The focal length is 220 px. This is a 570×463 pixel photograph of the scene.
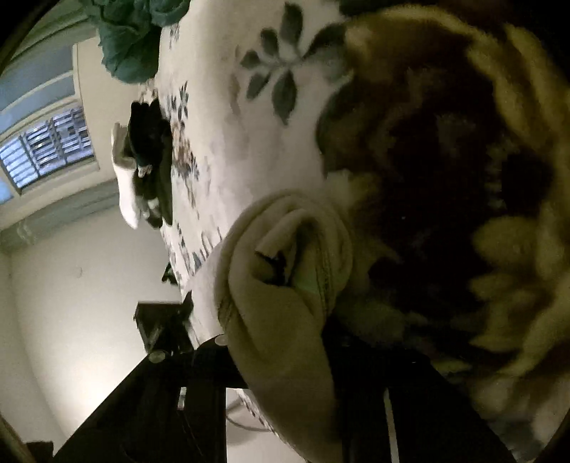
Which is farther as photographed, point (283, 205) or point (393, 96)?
point (283, 205)

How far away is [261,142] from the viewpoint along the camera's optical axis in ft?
0.395

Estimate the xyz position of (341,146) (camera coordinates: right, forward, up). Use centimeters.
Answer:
(2.3, 7.8, 3.7)

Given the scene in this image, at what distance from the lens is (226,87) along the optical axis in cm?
13.2

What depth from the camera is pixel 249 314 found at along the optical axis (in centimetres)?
6.7

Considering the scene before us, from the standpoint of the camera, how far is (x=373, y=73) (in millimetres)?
54

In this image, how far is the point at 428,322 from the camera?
6.6cm

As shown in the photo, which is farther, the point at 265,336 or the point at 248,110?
the point at 248,110

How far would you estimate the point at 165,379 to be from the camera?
0.057m

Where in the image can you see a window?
[46, 150]

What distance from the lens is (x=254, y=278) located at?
0.073 metres

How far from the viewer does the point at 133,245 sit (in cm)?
189.5

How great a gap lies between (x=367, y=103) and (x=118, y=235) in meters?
2.511

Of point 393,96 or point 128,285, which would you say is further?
point 128,285

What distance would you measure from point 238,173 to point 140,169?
1.044 feet

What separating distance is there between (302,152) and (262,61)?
6.4 cm

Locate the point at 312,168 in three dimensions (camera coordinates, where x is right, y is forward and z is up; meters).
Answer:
(0.013, 0.095, 0.033)

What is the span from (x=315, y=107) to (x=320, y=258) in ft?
0.209

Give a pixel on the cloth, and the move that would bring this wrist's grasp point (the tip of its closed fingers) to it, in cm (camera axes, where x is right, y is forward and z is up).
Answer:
[285,321], offset (-0.1, -6.2, 1.0)
